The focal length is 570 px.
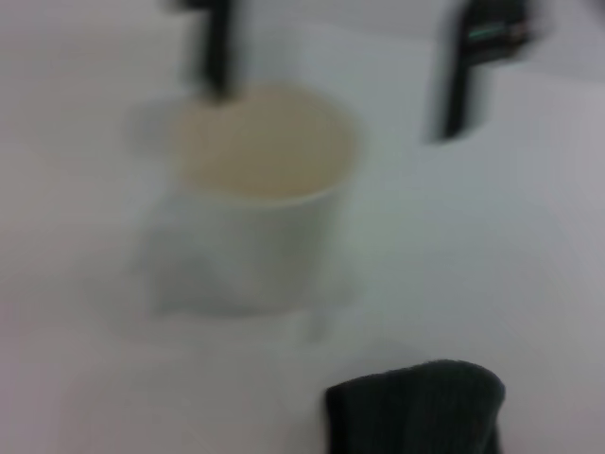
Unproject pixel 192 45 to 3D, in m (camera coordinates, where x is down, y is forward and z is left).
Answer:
(-0.124, 0.390, 0.070)

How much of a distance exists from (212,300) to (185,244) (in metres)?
0.036

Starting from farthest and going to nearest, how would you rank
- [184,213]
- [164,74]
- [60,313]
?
[164,74]
[184,213]
[60,313]

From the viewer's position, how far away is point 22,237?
274 millimetres

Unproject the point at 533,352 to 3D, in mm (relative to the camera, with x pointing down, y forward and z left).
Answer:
(52, 245, -100)

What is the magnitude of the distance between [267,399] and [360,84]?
0.220 metres

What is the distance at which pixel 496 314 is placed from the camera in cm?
25.7

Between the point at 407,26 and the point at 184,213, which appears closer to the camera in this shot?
the point at 184,213

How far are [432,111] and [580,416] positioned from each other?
195 mm

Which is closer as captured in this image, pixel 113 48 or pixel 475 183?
pixel 475 183

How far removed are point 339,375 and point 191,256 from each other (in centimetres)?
8.9

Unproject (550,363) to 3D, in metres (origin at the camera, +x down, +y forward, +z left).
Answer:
(0.056, 0.241, -0.106)

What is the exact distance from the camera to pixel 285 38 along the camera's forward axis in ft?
1.316

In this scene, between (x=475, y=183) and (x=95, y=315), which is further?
(x=475, y=183)

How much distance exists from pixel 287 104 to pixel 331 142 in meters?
0.023

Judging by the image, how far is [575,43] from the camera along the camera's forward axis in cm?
41.2

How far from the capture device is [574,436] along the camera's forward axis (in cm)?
22.1

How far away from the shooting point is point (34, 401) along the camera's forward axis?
8.73 inches

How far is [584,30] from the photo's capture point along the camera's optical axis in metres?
0.425

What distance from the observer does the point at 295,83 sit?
0.366m

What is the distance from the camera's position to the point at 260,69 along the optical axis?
0.375m

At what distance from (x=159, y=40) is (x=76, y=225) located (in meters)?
0.169

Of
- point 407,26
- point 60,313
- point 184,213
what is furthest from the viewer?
point 407,26
